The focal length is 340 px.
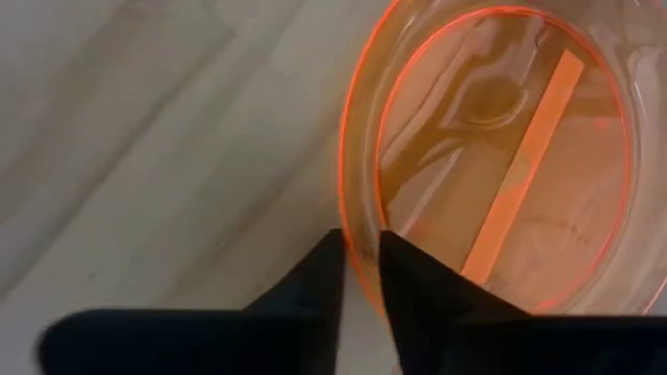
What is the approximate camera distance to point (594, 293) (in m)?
0.139

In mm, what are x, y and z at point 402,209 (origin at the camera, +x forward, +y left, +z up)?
(109, -21, -6)

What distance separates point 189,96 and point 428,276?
0.074 m

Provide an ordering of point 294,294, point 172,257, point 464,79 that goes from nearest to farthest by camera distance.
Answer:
1. point 294,294
2. point 172,257
3. point 464,79

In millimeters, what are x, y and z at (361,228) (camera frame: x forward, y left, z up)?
(104, -8, -12)

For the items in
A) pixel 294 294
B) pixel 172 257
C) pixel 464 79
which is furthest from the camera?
pixel 464 79

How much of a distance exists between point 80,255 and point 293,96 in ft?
0.222

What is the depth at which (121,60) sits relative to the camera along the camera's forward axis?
0.080 m

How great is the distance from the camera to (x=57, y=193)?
0.078 m

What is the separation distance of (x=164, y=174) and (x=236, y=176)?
18 mm

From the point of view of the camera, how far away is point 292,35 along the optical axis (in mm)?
98

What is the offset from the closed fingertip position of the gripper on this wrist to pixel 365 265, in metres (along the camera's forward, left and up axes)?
(-0.004, 0.001, -0.004)

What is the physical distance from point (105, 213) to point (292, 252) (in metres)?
0.048

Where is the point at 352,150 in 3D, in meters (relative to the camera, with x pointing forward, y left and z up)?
(0.101, -0.005, 0.012)

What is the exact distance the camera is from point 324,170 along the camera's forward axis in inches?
3.91

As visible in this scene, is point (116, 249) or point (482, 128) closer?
point (116, 249)

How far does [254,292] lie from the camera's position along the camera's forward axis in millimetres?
97

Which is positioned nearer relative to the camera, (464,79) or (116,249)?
(116,249)

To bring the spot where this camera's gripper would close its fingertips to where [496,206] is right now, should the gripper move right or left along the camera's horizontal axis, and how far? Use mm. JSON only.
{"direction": "right", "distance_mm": 48}

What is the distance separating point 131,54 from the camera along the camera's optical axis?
3.19 inches

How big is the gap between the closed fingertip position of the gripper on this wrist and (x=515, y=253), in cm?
5.9

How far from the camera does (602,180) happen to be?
134mm

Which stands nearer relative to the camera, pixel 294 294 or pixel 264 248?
pixel 294 294

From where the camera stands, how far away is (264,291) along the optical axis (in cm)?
9.9

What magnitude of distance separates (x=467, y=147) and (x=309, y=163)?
5.5cm

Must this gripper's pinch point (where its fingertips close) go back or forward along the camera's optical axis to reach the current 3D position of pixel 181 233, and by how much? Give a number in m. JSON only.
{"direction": "back", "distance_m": 0.019}

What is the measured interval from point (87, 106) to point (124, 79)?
0.034 feet
